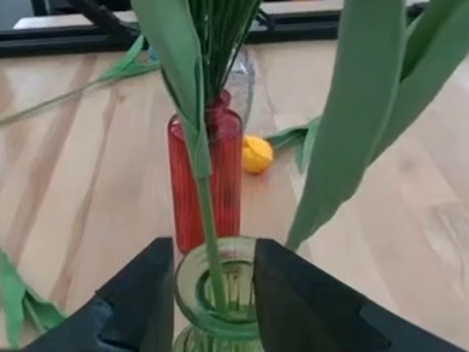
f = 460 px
Q: What left-right and up-down translation of the end effector aligns it with the long leaf at pixel x=372, y=24, leaving depth alone?
a: 0.030 m to the right; 0.052 m up
b: 0.030 m to the right; 0.052 m down
c: 0.030 m to the left; 0.052 m up
d: 0.030 m to the left; 0.052 m down
A: a
Q: Where along the depth axis is the long leaf at pixel x=372, y=24, counting from the camera?
a: 0.095 m
b: 0.176 m
A: a
